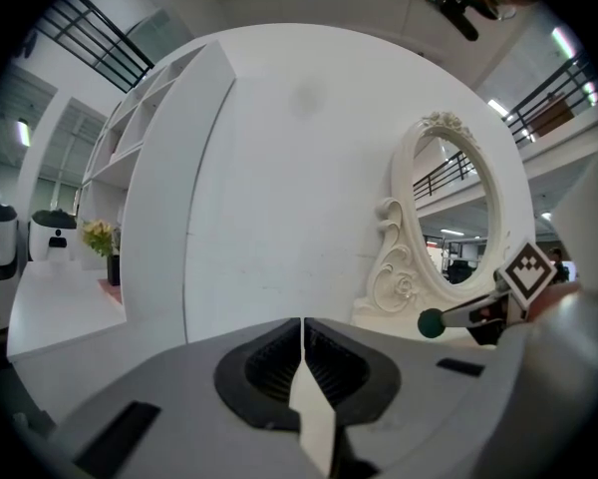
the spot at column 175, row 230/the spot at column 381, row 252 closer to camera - The spot at column 381, row 252
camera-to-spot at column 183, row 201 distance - 0.47 m
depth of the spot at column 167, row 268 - 0.42 m
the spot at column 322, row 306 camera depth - 0.43 m
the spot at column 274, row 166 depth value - 0.48 m
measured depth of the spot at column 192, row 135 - 0.44 m
